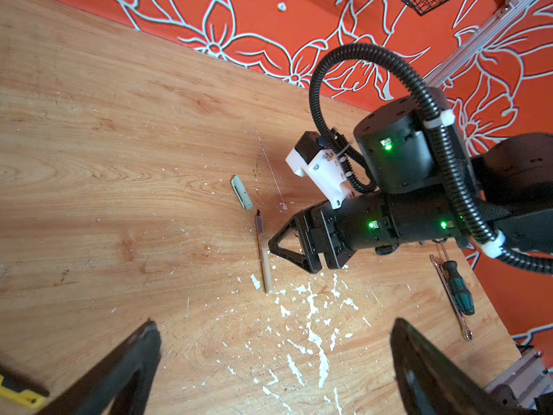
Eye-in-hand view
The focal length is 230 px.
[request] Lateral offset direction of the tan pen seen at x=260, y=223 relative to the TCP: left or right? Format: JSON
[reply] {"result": "left"}
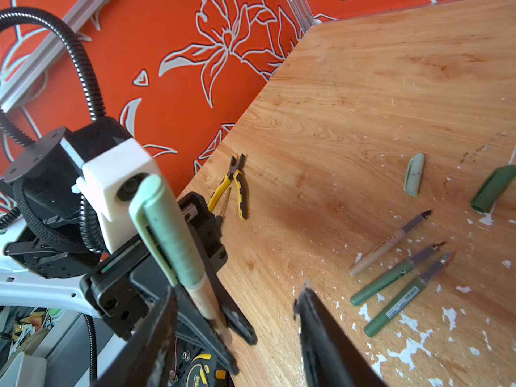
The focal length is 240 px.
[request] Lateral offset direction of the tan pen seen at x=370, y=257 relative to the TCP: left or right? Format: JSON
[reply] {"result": "right"}
